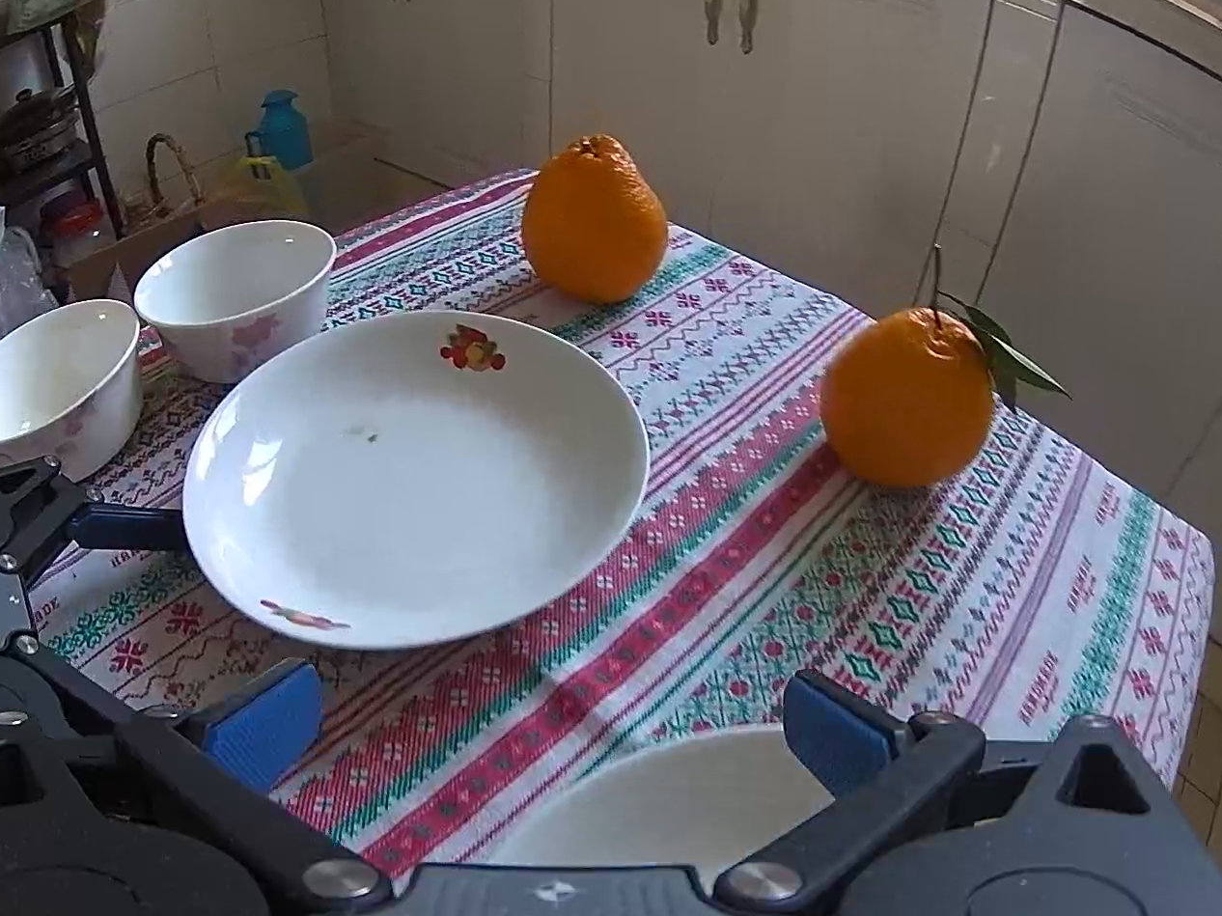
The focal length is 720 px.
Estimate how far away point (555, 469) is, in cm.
29.9
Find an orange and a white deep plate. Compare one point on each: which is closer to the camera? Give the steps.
Orange: at (592, 228), depth ≈ 34.9 cm
White deep plate: at (410, 481), depth ≈ 30.0 cm
Comparison: 30.0 < 34.9
Answer: white deep plate
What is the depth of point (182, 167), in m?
1.211
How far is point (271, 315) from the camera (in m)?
0.304
